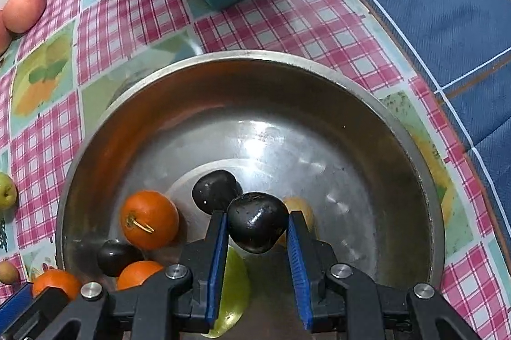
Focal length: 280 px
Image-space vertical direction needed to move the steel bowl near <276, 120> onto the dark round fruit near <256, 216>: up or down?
Down.
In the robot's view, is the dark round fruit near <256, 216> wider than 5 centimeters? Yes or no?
No.
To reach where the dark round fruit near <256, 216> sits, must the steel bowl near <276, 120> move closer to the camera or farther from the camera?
Closer.
